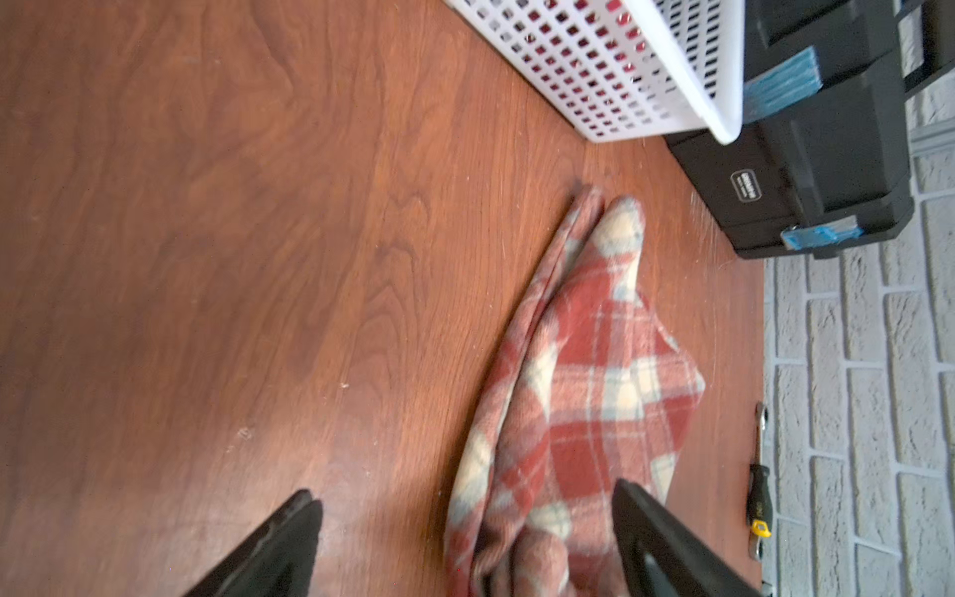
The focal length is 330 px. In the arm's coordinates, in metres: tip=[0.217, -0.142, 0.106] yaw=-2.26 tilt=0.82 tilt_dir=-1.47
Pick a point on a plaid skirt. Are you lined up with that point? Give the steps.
Plaid skirt: at (593, 386)
Where the gripper would land if lowered straight down: (357, 424)
Offset right in the image ≈ 0.190 m
Offset up in the image ≈ 0.002 m
Image right, in the arm's axes = (cos(yaw), sin(yaw)) = (cos(-2.26), sin(-2.26)) = (-0.636, -0.772)
Image up, in the arm's axes = (-sin(yaw), cos(yaw)) = (0.772, -0.636)
Move = offset right × image right + offset up × image up = 0.190 × (-0.636, -0.772) + 0.002 × (0.772, -0.636) = (-0.119, -0.148) m
Goal = tip + move = (0.217, -0.142) + (-0.119, -0.148) = (0.098, -0.290) m
Distance to move = √((-0.119)² + (-0.148)²) = 0.190 m
Lined up (within 0.02 m)? 0.190 ≥ 0.02, so no
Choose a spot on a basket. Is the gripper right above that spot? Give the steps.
Basket: at (619, 68)
Where the gripper would land if lowered straight down: (357, 424)
Offset right in the image ≈ 0.143 m
Offset up in the image ≈ 0.206 m
Image right, in the arm's axes = (cos(yaw), sin(yaw)) = (cos(-2.26), sin(-2.26)) = (-0.636, -0.772)
Image up, in the arm's axes = (-sin(yaw), cos(yaw)) = (0.772, -0.636)
Move = offset right × image right + offset up × image up = 0.143 × (-0.636, -0.772) + 0.206 × (0.772, -0.636) = (0.068, -0.241) m
Goal = tip + move = (0.217, -0.142) + (0.068, -0.241) = (0.285, -0.383) m
Distance to move = √(0.068² + (-0.241)²) = 0.250 m
Lined up (within 0.02 m)? 0.250 ≥ 0.02, so no
